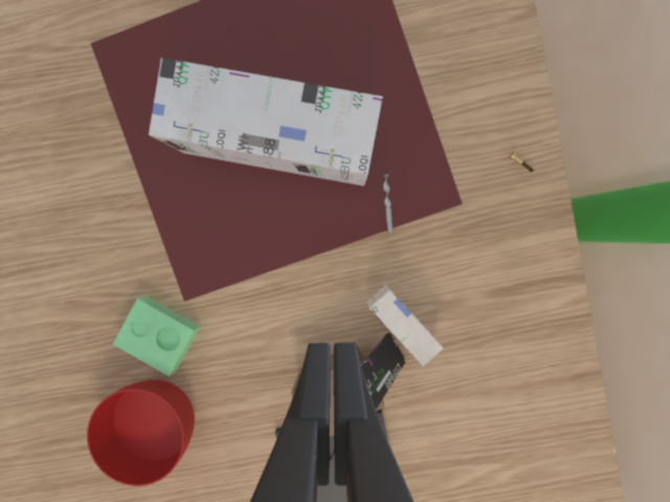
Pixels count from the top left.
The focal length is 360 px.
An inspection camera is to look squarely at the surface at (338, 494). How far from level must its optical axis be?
Around 90°
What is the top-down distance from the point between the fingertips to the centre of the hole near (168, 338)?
Around 226 millimetres
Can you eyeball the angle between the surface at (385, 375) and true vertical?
Around 33°
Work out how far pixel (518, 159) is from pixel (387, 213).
Around 166 millimetres
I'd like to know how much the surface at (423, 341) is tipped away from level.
Around 0°
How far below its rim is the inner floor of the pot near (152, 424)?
Around 39 millimetres
